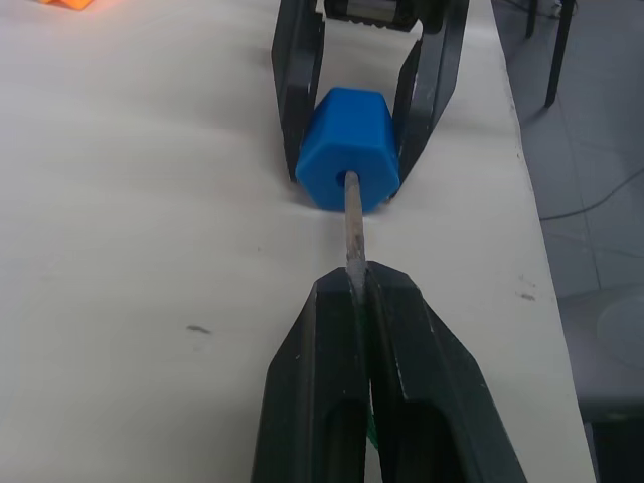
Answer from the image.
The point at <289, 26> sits 133 millimeters from the camera.
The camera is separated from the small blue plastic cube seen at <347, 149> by 119 millimeters.
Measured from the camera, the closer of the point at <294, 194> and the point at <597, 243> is the point at <294, 194>.
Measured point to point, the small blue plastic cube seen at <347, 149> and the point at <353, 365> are 75 millimeters apart.
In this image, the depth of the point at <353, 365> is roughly 61 millimeters.
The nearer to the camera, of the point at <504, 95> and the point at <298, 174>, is the point at <298, 174>.
